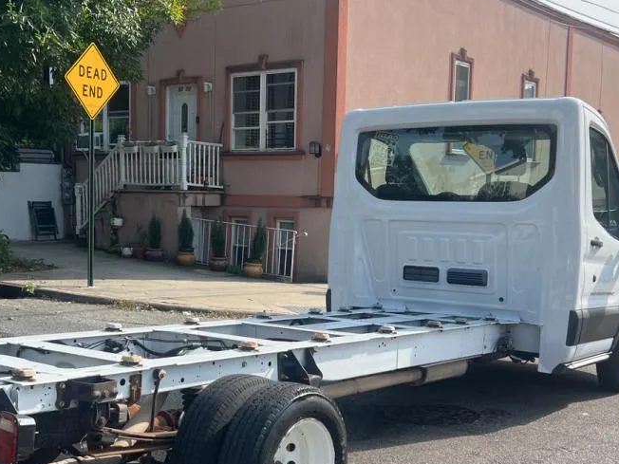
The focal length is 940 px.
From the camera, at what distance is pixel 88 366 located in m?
4.61

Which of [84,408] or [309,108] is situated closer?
[84,408]

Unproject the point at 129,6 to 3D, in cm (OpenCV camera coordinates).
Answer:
(-305, -382, 1598)

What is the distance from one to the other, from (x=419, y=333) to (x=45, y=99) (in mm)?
11626

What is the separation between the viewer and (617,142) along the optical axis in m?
32.0

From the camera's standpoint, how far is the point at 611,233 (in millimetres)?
8003

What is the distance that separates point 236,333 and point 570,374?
4392mm

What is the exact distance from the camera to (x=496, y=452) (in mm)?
6357

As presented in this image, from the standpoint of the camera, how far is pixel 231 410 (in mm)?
4148

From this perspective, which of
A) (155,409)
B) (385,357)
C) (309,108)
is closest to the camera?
(155,409)

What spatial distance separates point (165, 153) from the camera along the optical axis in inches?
742

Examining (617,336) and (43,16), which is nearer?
(617,336)

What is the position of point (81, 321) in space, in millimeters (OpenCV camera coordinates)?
(-2797, 1093, 11335)

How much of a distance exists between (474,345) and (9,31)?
9597 millimetres

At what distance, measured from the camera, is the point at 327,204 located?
1761 cm

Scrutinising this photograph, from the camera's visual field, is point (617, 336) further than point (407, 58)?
No

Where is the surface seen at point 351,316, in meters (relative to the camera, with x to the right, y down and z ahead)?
(0.32, 0.65, 7.15)

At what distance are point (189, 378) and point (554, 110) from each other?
407 cm

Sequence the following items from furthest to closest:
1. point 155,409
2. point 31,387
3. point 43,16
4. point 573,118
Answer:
point 43,16 > point 573,118 > point 155,409 > point 31,387

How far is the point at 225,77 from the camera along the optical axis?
19.4 meters

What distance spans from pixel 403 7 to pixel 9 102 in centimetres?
830

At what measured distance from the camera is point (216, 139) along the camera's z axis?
1938 cm

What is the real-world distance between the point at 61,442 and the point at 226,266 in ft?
46.4
